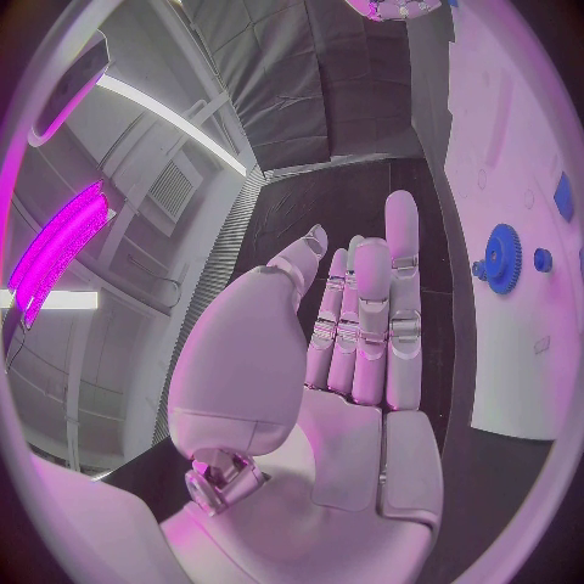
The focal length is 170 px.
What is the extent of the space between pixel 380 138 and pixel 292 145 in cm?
69.2

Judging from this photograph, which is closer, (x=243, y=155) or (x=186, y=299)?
(x=186, y=299)

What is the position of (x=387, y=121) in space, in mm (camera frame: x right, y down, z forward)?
(620, -927, 778)

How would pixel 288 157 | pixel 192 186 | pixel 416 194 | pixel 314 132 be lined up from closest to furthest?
pixel 416 194
pixel 314 132
pixel 288 157
pixel 192 186

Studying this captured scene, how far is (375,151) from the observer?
978 mm

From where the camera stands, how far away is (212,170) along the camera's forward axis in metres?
1.878

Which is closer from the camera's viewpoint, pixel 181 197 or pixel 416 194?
pixel 416 194

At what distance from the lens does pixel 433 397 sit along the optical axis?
0.478m

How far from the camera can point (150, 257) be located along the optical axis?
132.7 centimetres

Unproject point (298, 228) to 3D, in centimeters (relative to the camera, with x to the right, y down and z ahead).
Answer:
(2.3, -33.7, 103.8)

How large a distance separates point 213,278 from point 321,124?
126.1cm

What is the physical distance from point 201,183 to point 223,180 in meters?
0.288

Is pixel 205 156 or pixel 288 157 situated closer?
pixel 288 157

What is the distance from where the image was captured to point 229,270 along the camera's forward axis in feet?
3.852

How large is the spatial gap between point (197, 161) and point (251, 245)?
1.516 metres

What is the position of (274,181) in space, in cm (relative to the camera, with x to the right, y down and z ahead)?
(-19.5, -83.5, 141.0)

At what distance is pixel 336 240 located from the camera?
89.0 cm

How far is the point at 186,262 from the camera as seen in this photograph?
4.673ft

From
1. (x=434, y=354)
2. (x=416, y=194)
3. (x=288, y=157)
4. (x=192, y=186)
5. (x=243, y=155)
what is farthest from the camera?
(x=243, y=155)

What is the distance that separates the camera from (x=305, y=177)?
1.232 metres

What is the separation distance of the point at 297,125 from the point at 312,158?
0.841 ft

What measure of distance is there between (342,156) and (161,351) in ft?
6.820

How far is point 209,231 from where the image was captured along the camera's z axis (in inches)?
60.34
